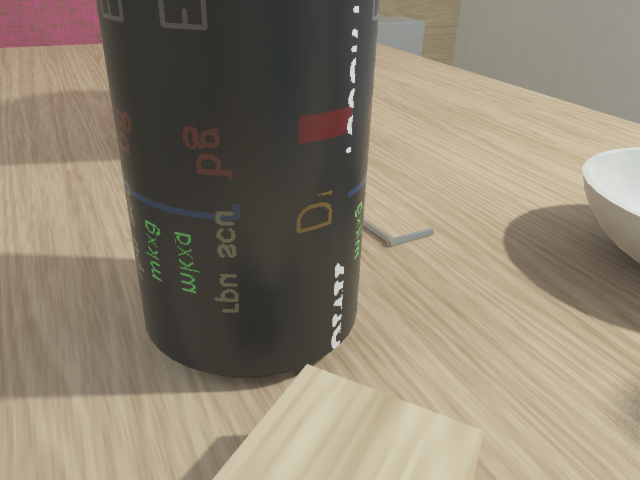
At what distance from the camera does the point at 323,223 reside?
0.16 m

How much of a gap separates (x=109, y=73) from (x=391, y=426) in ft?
0.39

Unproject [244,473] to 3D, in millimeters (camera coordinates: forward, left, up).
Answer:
(120, 16, -51)

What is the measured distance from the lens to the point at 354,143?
0.16m

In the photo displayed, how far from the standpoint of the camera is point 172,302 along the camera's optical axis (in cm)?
16.8

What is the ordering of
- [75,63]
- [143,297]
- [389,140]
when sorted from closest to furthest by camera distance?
[143,297] < [389,140] < [75,63]

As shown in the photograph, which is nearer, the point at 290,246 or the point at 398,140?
the point at 290,246

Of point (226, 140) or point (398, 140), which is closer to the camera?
point (226, 140)

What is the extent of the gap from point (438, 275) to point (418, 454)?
126 mm

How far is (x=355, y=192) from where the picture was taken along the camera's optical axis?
0.17 meters

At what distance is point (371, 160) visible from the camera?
36.9 cm

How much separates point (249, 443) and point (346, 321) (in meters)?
0.07

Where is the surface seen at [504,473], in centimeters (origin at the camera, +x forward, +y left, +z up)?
(15.3, -5.1, -6.5)

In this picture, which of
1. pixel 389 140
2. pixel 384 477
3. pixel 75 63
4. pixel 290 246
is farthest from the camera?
pixel 75 63

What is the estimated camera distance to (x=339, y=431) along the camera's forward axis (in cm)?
13.1

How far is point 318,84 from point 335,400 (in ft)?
0.26

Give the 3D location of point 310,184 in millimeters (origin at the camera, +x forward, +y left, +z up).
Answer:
(150, 3, 15)

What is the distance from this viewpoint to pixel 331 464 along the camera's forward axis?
12.3 centimetres

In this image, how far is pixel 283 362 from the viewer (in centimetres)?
17.6

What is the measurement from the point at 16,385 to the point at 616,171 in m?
0.29

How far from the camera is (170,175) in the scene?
146mm

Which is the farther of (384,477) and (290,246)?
(290,246)

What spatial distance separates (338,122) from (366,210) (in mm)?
154
